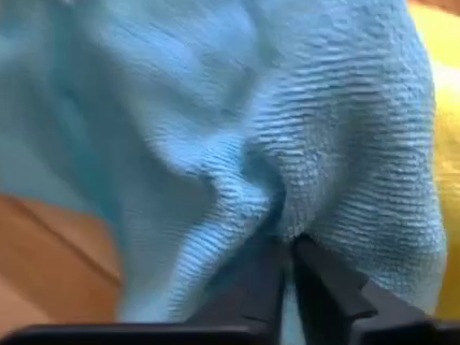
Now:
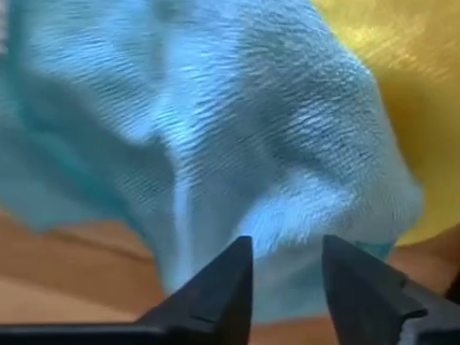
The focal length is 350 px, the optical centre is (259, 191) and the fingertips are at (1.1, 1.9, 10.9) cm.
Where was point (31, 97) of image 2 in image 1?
[72, 58]
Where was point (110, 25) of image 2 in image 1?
[200, 26]
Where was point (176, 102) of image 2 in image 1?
[237, 147]
